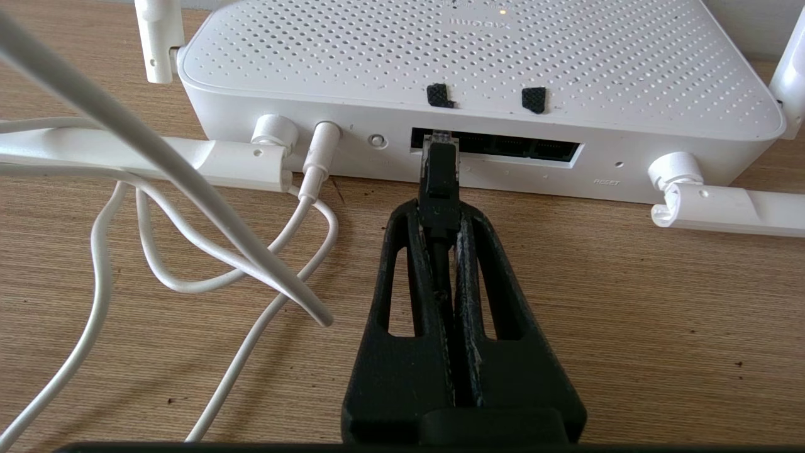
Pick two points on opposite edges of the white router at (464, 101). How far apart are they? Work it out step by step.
True size ~ 19.0 cm
Endpoints: (190, 101), (780, 101)
Size in the image = 780 - 190 = 590 px
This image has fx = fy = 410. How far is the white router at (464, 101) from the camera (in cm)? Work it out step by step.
Distance = focal length * true size / size in the image = 410 * 19.0 / 590 = 13.2 cm
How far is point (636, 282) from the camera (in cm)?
12.7
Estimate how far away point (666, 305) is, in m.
0.12
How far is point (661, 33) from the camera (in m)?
0.15
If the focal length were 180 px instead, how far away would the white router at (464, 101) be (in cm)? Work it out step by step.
Distance = focal length * true size / size in the image = 180 * 19.0 / 590 = 5.8 cm
